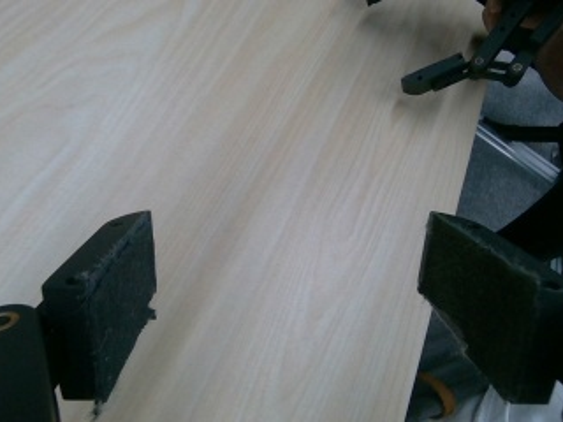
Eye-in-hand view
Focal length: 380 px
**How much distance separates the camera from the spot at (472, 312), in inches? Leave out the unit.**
3

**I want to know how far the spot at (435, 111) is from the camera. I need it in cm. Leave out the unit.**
31

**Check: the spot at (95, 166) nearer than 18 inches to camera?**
yes

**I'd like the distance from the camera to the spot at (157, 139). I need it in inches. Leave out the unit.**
8

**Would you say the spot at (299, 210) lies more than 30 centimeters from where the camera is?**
no

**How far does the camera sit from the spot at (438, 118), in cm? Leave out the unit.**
31

